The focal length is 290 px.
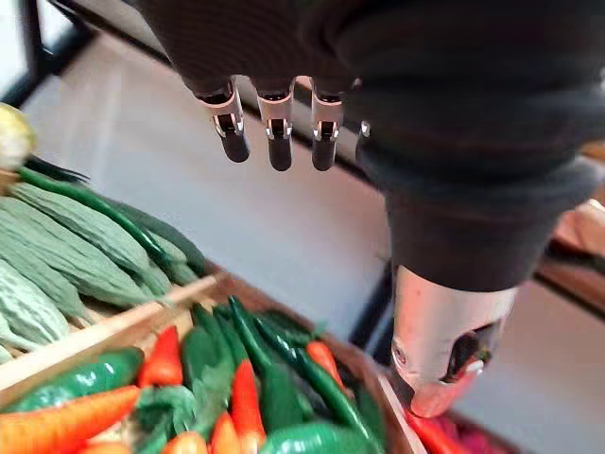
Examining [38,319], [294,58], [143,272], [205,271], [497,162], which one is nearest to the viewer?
[497,162]

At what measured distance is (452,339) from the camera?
0.077 meters

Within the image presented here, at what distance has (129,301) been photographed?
0.336 m

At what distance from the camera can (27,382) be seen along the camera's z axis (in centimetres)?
19.3

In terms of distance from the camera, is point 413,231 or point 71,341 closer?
point 413,231

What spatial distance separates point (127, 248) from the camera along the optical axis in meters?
0.379

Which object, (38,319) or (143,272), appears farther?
(143,272)

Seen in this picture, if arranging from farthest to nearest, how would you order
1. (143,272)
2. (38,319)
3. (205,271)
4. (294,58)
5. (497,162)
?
(205,271) > (143,272) > (38,319) > (294,58) > (497,162)

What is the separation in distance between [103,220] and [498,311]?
0.452m

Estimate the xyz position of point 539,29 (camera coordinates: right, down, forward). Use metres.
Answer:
(0.036, -0.032, 0.044)

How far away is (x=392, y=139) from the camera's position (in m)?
0.064

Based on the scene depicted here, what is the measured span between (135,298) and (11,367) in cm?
15.4

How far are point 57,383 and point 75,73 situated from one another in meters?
0.912

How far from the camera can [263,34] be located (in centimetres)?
7.2

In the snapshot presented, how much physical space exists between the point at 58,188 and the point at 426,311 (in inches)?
19.57

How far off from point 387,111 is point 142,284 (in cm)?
40.4

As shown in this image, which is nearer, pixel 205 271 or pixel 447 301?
pixel 447 301

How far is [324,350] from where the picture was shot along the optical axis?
54.2 centimetres

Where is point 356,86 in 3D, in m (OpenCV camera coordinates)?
(0.011, -0.034, 0.066)

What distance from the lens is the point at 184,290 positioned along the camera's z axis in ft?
1.491

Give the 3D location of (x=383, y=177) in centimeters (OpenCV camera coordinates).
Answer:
(1.8, -1.4, 7.0)

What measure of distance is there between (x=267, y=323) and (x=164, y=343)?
0.206m

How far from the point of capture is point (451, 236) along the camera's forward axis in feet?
0.221
